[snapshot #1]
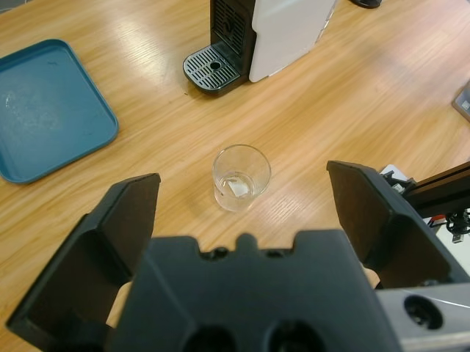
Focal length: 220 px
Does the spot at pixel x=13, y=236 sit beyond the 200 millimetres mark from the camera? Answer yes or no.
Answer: yes
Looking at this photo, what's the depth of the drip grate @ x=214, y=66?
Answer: Close to 376 millimetres.
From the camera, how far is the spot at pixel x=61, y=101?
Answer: 342 millimetres or so.
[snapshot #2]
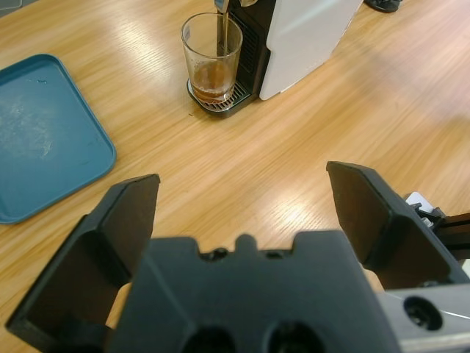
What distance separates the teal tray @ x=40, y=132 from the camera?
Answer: The teal tray @ x=40, y=132 sits about 304 millimetres away.
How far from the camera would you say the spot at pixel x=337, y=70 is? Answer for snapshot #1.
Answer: Close to 451 millimetres.
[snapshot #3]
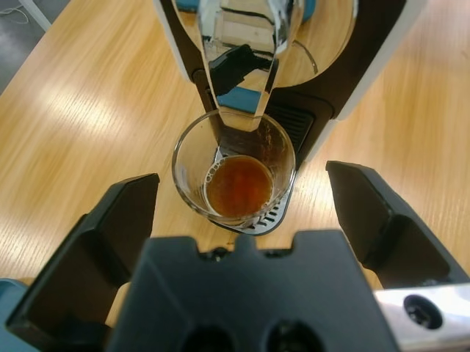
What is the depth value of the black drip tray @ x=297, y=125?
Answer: Roughly 142 millimetres.
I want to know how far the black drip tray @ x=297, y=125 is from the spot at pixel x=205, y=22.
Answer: Straight line: 89 millimetres.
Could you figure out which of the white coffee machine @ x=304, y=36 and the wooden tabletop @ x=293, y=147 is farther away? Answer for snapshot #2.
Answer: That would be the wooden tabletop.
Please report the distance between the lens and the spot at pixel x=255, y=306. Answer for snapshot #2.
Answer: Roughly 43 millimetres from the viewpoint.
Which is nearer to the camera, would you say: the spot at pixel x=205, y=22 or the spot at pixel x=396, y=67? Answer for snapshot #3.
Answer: The spot at pixel x=205, y=22 is the nearer one.
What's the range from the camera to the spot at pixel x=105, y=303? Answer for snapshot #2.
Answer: That's 78 millimetres.
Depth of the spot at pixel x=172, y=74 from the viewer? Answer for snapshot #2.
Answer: It's 363 millimetres away.
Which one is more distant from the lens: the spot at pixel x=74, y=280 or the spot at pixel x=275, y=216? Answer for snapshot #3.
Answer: the spot at pixel x=275, y=216
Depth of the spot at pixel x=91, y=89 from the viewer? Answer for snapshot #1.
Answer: Approximately 355 millimetres.
